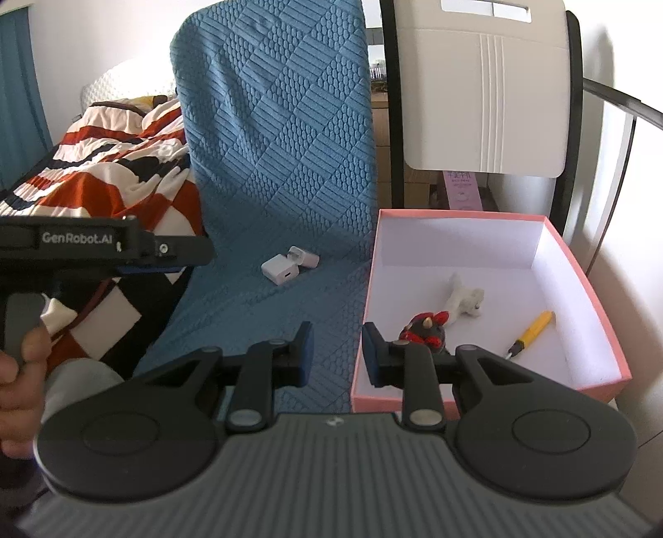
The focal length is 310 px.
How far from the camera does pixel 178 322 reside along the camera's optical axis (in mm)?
494

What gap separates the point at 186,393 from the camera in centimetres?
6.1

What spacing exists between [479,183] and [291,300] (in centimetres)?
119.3

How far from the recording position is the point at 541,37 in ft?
1.04

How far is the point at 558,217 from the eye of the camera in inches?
19.43

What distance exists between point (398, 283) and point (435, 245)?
89 millimetres

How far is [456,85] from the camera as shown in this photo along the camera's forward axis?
38.3cm

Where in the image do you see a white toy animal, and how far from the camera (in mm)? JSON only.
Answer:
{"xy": [462, 300], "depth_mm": 427}

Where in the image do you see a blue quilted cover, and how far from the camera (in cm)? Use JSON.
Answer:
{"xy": [282, 145], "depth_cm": 48.2}

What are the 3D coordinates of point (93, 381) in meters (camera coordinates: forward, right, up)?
(0.310, -0.346, -0.172)

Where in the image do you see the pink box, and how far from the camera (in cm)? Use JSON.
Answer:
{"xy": [580, 273], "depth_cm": 32.2}

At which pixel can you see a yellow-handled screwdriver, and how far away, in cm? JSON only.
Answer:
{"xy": [533, 333], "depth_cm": 36.6}

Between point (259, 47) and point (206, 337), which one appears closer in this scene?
point (259, 47)

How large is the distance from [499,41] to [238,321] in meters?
0.64

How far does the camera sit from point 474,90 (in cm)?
38.4

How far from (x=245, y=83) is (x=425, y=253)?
0.42 meters

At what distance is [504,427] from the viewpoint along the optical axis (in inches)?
1.93

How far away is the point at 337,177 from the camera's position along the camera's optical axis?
1.621 feet

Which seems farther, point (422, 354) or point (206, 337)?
point (206, 337)

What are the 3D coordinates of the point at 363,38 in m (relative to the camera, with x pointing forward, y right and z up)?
(0.359, 0.038, 0.324)

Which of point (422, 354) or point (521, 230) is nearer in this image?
point (422, 354)
